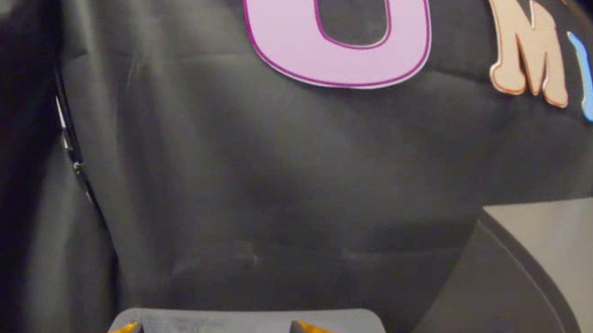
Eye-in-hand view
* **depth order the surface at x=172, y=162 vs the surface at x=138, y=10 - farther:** surface at x=172, y=162
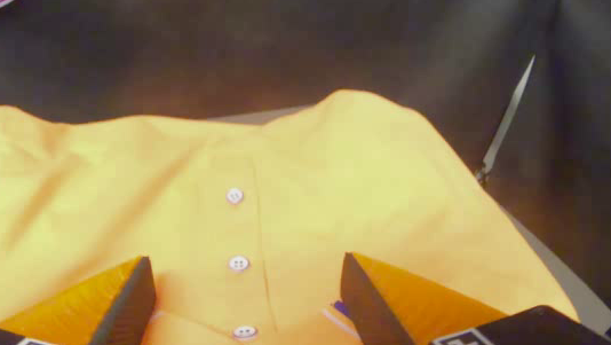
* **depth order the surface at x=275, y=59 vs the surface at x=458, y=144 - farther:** surface at x=458, y=144
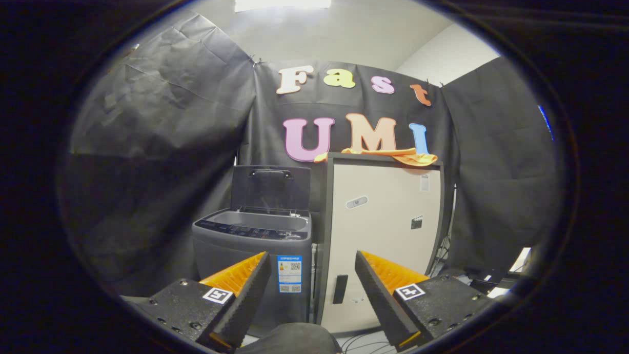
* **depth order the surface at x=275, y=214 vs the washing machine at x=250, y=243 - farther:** surface at x=275, y=214
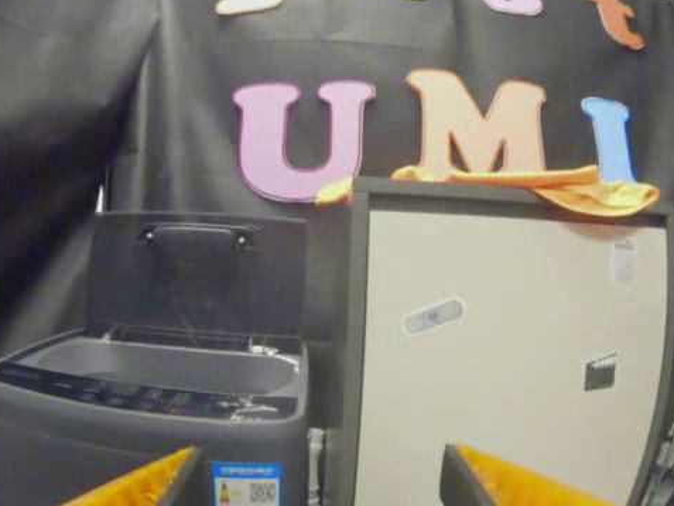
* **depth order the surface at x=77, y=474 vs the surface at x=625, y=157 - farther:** surface at x=625, y=157
